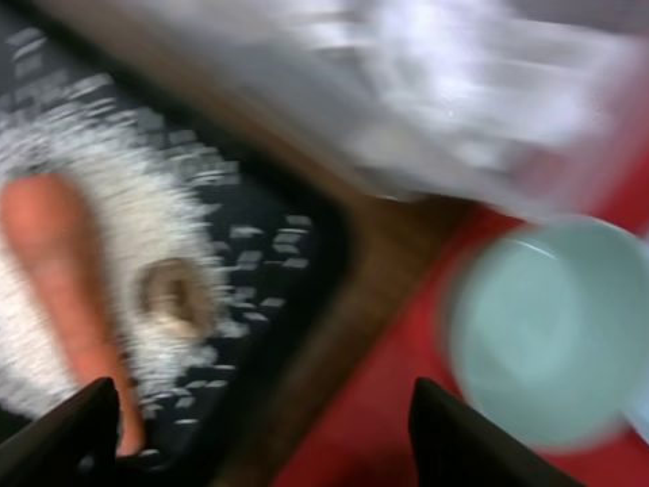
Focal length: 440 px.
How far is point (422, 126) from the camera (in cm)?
21.2
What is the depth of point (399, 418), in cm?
26.3
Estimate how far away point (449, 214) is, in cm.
25.3
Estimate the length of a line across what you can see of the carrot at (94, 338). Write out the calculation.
Real size ~ 14.1 cm
Opposite edges: (27, 176), (140, 447)
Size in pixels = sqrt((140 - 27)**2 + (447 - 176)**2) = 294 px
